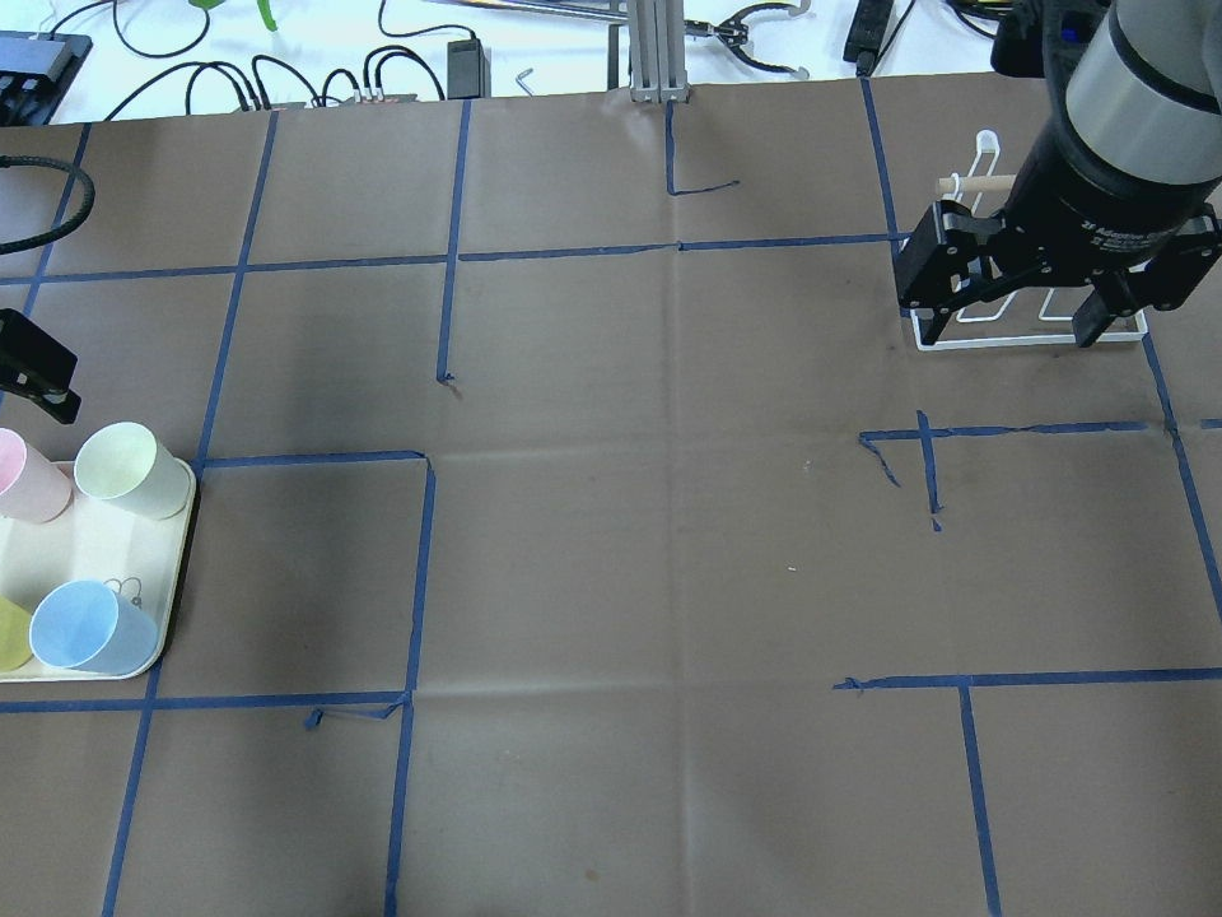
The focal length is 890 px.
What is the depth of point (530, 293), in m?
0.967
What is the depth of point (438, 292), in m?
0.980
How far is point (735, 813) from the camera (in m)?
0.739
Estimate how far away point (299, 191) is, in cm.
104.4
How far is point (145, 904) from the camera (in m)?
0.740
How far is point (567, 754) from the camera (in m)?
0.769
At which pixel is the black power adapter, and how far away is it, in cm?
(469, 61), 121.6 cm
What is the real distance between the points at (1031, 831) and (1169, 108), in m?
0.600
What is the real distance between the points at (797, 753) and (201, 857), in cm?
51.0
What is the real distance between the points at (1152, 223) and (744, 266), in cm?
61.1
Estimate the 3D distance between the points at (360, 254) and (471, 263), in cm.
12.9
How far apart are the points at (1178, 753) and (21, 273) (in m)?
1.287
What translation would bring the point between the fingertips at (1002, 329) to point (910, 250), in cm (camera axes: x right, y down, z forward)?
-7.6, -3.0, -7.5
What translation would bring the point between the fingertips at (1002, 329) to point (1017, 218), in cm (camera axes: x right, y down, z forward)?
-3.6, -3.6, -11.1
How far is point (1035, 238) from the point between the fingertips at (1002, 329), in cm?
12.3
